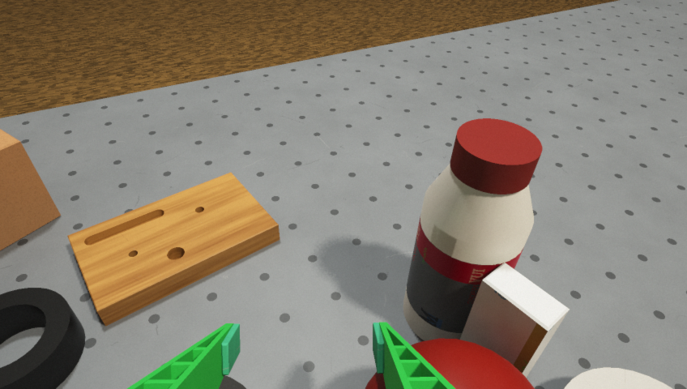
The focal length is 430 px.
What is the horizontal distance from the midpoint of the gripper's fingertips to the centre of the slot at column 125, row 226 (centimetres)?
14.5 centimeters
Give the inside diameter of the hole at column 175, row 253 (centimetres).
0.9 centimeters
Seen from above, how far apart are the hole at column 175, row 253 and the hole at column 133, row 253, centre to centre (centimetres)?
2.2 centimeters
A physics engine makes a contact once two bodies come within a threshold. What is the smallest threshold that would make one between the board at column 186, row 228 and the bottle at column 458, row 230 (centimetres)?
8.1 centimeters
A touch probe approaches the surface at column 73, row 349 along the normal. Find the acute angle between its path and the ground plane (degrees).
0 degrees
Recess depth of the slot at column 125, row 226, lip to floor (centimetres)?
0.5 centimeters
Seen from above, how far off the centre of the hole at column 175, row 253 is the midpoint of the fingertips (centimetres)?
10.6 centimeters
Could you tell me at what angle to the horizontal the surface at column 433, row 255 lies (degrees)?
90 degrees
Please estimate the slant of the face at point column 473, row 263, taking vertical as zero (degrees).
2 degrees
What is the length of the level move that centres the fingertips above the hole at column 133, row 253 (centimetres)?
12.3 centimeters
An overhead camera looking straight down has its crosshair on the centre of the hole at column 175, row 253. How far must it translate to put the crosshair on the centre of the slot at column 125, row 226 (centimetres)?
3.9 centimeters
